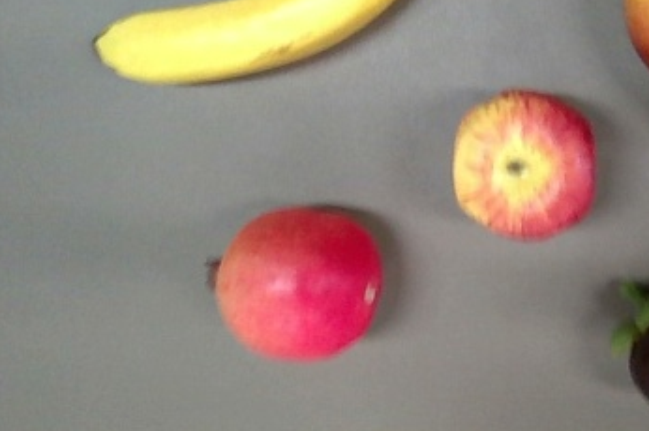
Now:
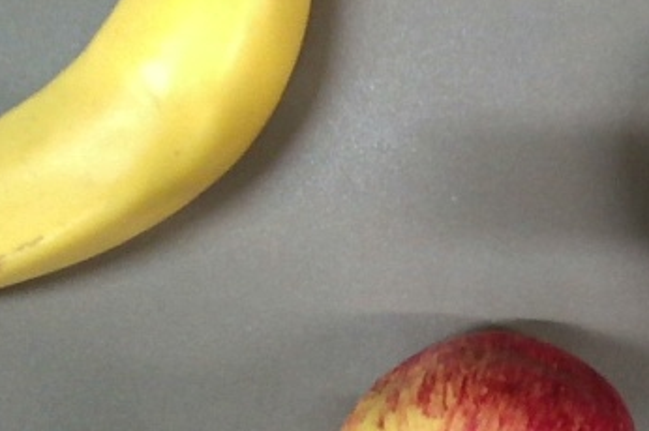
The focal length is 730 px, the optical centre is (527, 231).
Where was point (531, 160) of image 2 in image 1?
[539, 5]
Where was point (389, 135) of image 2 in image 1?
out of view
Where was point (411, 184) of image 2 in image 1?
[478, 18]
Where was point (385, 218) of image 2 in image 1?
[464, 35]
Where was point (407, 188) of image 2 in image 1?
[476, 19]
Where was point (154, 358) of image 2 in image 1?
[343, 110]
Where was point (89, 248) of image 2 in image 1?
[327, 42]
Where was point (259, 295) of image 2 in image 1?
[399, 76]
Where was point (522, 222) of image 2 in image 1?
[534, 37]
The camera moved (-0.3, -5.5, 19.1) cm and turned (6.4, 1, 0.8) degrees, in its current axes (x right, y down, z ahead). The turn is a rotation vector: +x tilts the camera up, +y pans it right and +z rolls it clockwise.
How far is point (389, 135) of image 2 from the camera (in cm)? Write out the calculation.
Match in image 1: out of view, so can't triangulate
Estimated depth ≈ 18.9 cm
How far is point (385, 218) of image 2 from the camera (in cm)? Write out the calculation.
Match in image 1: (464, 35)
Lens distortion: small
Without the rotation = (464, 35) rotated by (-6.4, -1, -0.8) degrees = (451, 121)
Parallax in y = 121 - 218 = -97 px
Pixels from centre = 121 - 231 = -110 px
Depth = (focal length · move down - pixels from centre · move ahead) / parallax = (730 · (-5.5) - (-110) · 19.1) / (-97) = (-4015 - (-2101)) / (-97) = -1914 / (-97) = 19.7 cm
